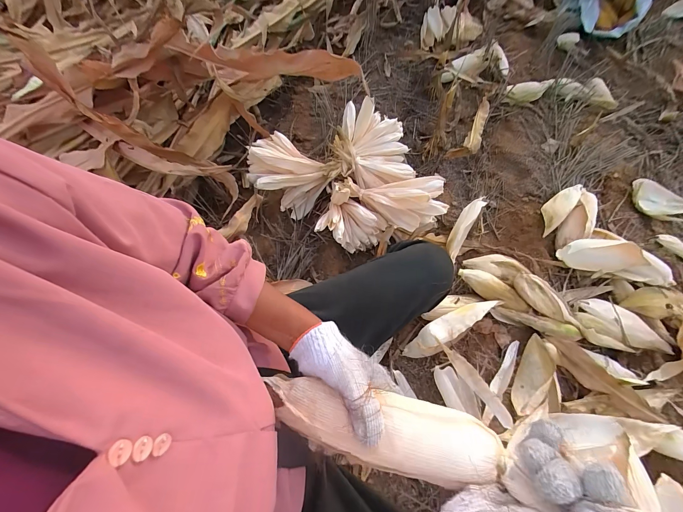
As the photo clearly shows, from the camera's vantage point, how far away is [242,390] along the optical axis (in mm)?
246

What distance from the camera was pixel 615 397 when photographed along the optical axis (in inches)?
26.41

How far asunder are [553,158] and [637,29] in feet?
3.79

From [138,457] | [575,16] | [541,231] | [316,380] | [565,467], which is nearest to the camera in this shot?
[138,457]

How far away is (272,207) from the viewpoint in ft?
3.39

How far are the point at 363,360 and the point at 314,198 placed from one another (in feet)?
2.40

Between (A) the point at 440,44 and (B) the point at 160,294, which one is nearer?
(B) the point at 160,294

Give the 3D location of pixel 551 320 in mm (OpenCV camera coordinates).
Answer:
(538, 165, 735)

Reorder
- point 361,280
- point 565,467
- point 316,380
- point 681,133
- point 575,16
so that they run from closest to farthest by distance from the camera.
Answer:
point 565,467 → point 316,380 → point 361,280 → point 681,133 → point 575,16

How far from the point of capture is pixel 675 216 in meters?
1.01

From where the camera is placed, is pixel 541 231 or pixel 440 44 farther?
pixel 440 44

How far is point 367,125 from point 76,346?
32.62 inches

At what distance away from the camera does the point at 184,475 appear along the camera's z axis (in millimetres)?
186

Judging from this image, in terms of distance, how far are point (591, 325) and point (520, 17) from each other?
5.641 ft

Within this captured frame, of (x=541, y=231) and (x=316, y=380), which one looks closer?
(x=316, y=380)

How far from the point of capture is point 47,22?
3.239 feet

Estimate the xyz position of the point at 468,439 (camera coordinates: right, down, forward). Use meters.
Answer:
(0.105, 0.153, 0.238)

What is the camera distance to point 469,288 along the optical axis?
817 mm

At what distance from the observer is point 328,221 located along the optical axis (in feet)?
2.60

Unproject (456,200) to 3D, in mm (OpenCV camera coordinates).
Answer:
(391, -188, 980)

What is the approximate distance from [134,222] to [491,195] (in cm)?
103.6

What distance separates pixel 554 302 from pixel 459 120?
2.565ft

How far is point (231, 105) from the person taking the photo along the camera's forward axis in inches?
36.49
